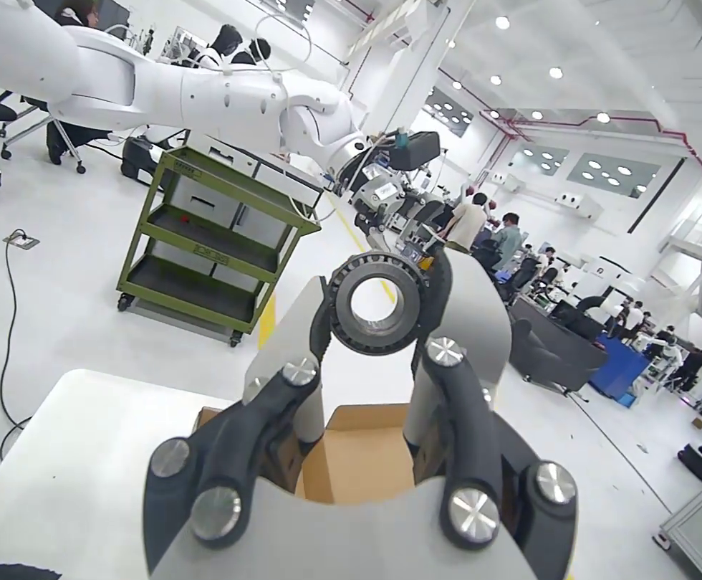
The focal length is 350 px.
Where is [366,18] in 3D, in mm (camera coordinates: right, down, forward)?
(266, -5051, 6031)

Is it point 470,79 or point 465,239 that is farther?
point 470,79

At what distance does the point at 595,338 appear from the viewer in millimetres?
3173

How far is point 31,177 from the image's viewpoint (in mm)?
2088

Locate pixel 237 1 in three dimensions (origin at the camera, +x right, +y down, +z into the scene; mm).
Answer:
(-2001, -5034, 5646)

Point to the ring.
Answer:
(377, 302)

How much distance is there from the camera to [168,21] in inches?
223.18

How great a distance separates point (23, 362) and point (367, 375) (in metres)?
1.565

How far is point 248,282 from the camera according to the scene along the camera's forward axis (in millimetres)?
1891

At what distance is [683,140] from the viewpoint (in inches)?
172.48

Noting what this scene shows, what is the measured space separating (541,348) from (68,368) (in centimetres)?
326.7

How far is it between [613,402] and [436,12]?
5.374 meters

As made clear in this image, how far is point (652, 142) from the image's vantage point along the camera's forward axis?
486.5cm

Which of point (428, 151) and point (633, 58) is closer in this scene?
point (428, 151)

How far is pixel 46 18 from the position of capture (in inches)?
12.77

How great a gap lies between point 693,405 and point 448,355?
7348 mm

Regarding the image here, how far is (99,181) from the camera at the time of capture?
2493 millimetres

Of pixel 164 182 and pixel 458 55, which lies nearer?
pixel 164 182
